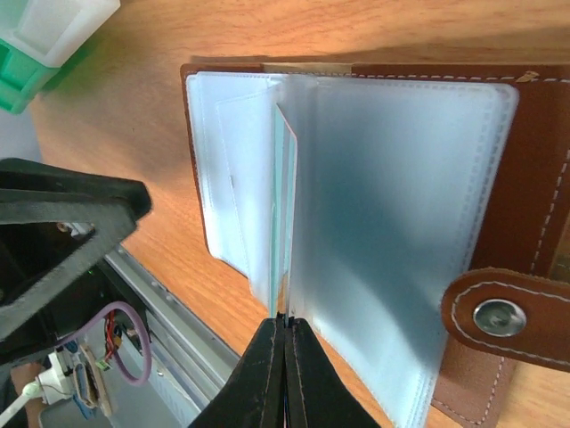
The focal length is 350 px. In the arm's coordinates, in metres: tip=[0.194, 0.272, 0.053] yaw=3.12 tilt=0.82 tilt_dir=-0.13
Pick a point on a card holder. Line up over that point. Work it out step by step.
Card holder: pixel (398, 156)
Where the gripper would land: (363, 284)
Gap right in the picture: about 0.008 m
Gap up in the picture: about 0.045 m
Picture right, in the arm's axes = (cos(yaw), sin(yaw)) = (cos(3.12), sin(3.12)) = (-1.000, 0.022)
Picture up, in the arm's axes = (-sin(yaw), cos(yaw)) = (-0.022, -1.000)
Move = gap right * picture right + gap up * picture up = 0.008 * (-1.000, 0.022) + 0.045 * (-0.022, -1.000) = (-0.009, -0.045) m
New position = tip + move = (0.194, 0.272) + (-0.009, -0.045) = (0.185, 0.227) m
Distance to move = sqrt((-0.009)^2 + (-0.045)^2) = 0.046 m
Lined up before the move (within 0.02 m)? 0.046 >= 0.02, so no
